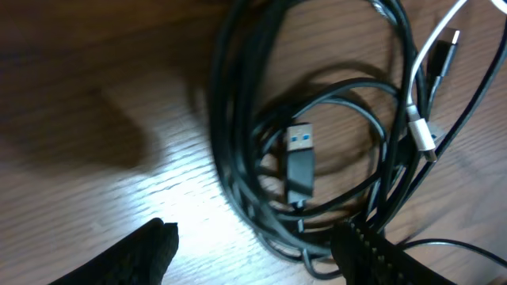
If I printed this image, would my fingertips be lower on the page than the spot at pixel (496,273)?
No.
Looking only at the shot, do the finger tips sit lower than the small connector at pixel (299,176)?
Yes.
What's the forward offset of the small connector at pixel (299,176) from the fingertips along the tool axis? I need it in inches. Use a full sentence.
In the gripper's forward direction, the gap from the tips to the small connector at pixel (299,176) measures 1.7 inches.
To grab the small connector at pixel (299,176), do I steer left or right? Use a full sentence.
With the gripper as reference, the small connector at pixel (299,176) sits to the right.
